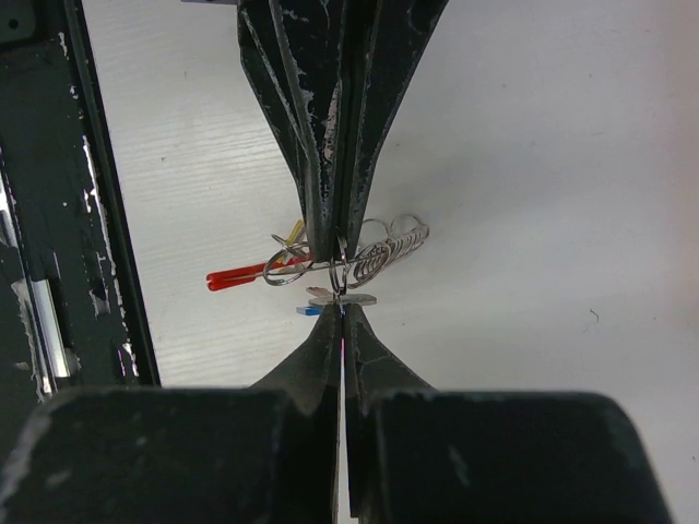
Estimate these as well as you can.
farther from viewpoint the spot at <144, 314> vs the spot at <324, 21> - the spot at <144, 314>
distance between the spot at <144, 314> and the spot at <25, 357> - 3 in
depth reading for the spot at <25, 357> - 12 in
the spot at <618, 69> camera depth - 11 in
